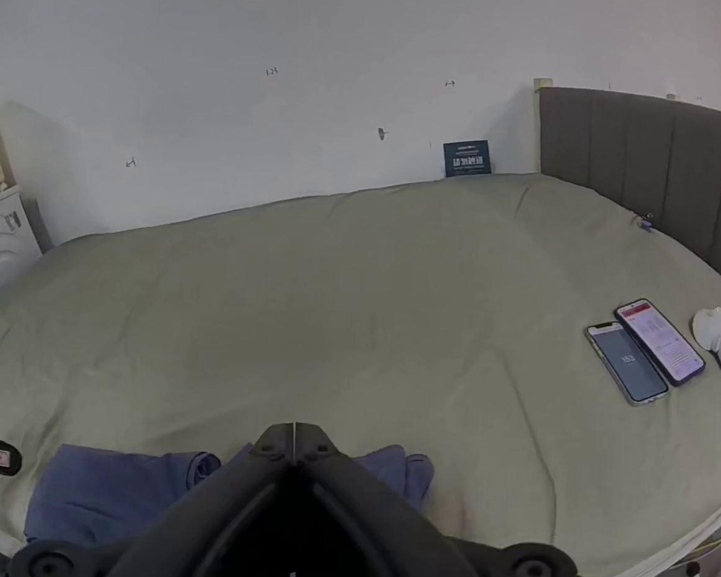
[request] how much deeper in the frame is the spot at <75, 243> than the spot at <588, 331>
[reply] Around 685 millimetres.
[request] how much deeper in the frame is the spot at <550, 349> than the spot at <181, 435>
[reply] Around 74 millimetres.
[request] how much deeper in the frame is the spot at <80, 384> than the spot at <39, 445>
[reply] Around 109 millimetres.
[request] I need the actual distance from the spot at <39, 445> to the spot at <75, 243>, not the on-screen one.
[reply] Around 1184 millimetres.
